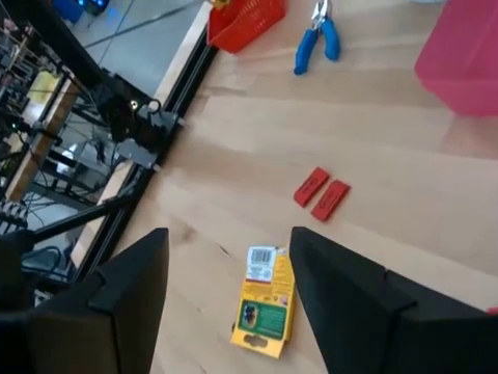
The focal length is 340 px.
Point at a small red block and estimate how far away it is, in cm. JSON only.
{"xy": [317, 178], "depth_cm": 40.0}
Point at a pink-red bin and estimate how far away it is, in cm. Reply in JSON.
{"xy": [476, 60], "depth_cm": 32.5}
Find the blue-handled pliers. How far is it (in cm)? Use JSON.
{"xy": [322, 22], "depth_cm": 49.1}
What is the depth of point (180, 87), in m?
0.741
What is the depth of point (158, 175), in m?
0.693
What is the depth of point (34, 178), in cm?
176.3
